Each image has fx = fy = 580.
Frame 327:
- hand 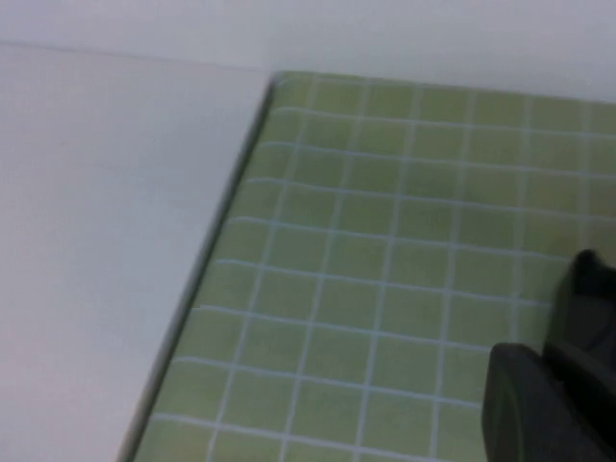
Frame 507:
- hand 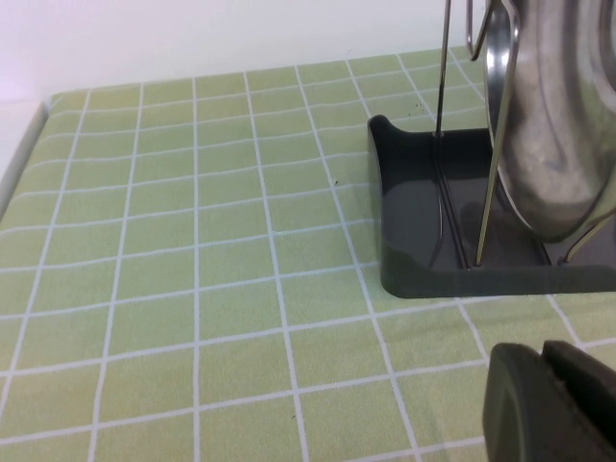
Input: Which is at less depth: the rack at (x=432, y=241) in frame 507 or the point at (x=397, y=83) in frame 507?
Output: the rack at (x=432, y=241) in frame 507
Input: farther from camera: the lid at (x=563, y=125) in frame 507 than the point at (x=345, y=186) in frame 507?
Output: no
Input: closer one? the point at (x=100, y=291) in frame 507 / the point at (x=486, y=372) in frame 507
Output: the point at (x=486, y=372) in frame 507
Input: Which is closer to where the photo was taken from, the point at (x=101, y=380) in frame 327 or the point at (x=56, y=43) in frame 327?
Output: the point at (x=101, y=380) in frame 327
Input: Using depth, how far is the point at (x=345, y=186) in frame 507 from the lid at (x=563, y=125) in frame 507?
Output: 15.4 cm
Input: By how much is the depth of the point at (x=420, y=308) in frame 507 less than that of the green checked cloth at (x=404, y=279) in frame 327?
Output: 15.2 cm
